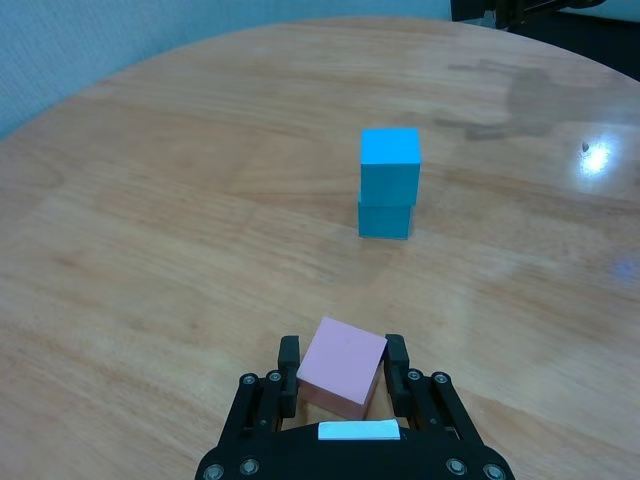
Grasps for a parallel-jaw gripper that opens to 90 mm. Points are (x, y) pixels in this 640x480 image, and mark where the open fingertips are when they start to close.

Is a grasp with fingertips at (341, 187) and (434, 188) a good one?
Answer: Yes

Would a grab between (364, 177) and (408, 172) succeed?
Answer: No

